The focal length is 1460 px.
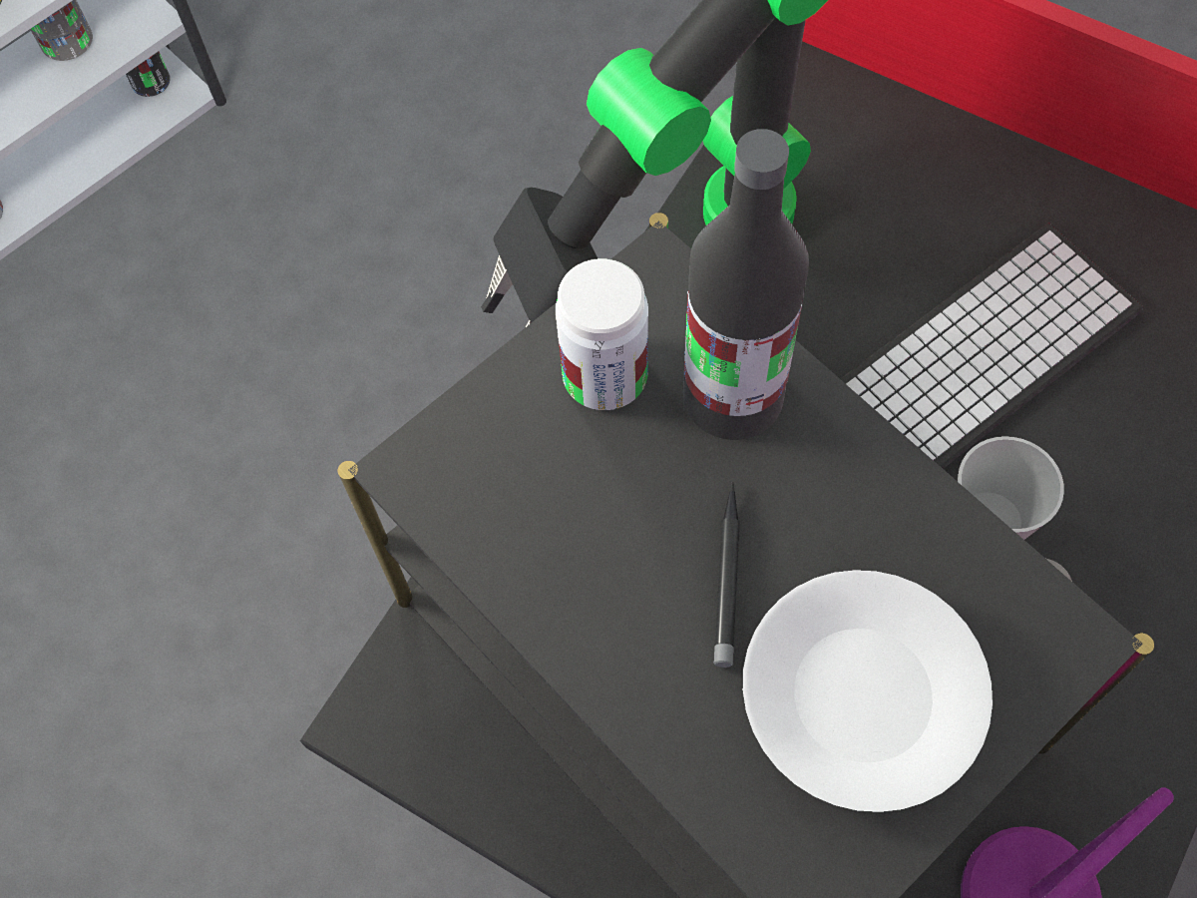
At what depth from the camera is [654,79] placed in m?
1.187

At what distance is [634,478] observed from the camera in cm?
107.3

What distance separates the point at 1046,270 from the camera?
57.44 inches

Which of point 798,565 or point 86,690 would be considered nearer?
point 798,565

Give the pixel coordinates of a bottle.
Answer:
[744,298]

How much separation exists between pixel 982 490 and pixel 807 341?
0.740 ft

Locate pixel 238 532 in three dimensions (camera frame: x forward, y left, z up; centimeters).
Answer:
(208.9, 51.5, -11.9)

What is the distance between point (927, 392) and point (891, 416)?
4.6cm

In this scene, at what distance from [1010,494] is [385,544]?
22.90 inches

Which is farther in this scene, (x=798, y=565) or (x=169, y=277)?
(x=169, y=277)

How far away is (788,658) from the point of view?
1.003m

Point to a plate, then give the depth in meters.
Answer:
(867, 690), 0.996 meters

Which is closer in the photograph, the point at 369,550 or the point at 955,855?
the point at 955,855

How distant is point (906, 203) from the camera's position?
1.515 m

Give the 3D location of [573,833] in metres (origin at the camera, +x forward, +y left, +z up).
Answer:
(1.249, 0.022, -0.329)

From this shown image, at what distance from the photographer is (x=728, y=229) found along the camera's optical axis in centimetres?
88.7

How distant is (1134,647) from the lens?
1.008 meters

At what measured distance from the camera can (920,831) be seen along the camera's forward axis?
95.9cm

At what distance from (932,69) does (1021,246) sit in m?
0.221
